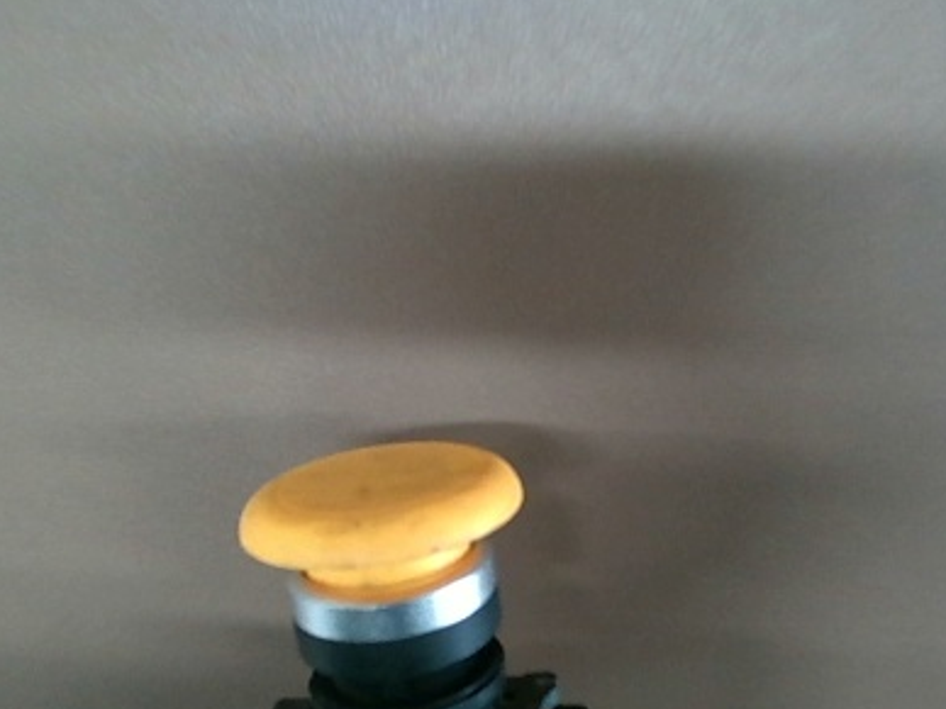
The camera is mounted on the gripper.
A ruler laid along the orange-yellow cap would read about 4.0 cm.
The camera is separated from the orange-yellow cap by 12.8 cm.
